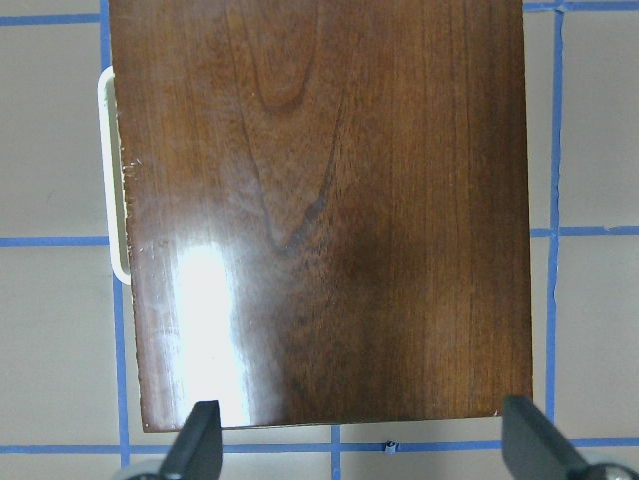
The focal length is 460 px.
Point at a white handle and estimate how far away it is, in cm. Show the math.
Pixel: (110, 170)
Opposite edges: (103, 71), (122, 282)
Apparent span = sqrt((122 - 103)^2 + (282 - 71)^2) = 212 px
True span ≈ 16.8 cm
Depth = focal length * true span / apparent span = 460 * 16.8 / 212 = 36.5 cm
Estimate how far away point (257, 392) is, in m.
0.306
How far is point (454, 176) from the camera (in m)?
0.297
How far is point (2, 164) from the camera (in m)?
0.513
